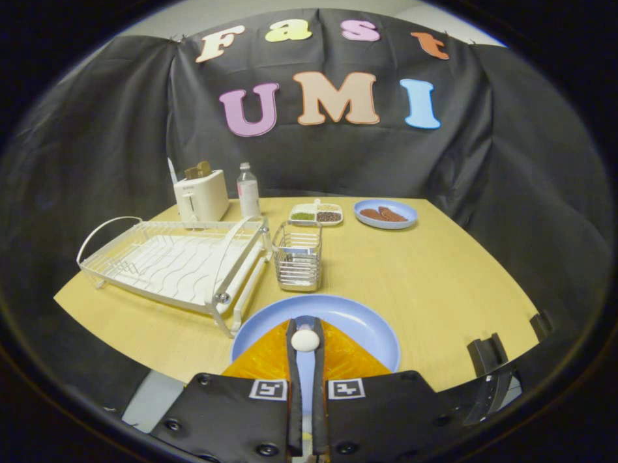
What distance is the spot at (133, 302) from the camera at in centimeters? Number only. 31.3
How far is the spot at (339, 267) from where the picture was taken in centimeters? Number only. 42.1
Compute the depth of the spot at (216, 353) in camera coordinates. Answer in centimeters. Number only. 23.9
